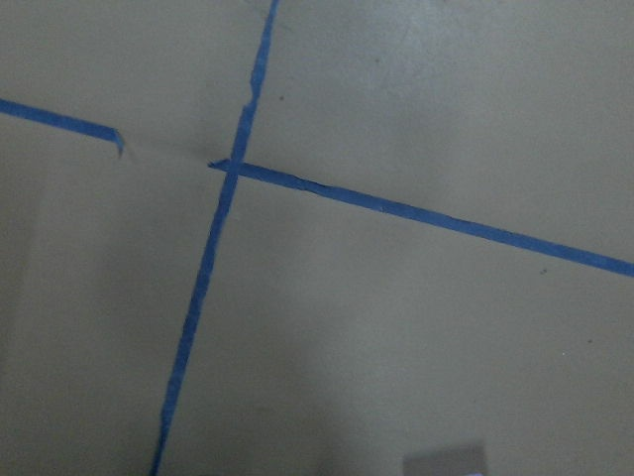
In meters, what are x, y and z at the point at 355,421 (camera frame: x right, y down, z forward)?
(0.027, 0.138, 0.341)

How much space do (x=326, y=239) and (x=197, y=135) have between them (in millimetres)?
120

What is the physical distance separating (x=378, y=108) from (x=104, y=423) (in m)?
0.308

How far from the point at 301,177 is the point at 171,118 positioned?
0.103 metres

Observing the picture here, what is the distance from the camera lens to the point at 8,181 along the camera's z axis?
1.092 feet

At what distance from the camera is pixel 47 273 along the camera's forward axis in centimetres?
33.5

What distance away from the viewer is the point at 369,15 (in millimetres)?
331

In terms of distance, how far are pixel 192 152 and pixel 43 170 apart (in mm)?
110

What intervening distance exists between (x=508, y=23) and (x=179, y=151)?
0.842ft

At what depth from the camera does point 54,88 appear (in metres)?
0.331

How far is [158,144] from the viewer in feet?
1.092

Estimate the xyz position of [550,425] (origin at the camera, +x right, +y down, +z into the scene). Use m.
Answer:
(0.175, 0.143, 0.344)

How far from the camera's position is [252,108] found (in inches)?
13.09

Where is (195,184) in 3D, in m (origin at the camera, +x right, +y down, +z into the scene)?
(-0.089, -0.038, 0.334)

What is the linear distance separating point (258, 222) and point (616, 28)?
29.9 cm

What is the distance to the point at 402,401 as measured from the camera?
0.341 metres

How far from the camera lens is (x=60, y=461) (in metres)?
0.339

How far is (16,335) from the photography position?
33.6cm
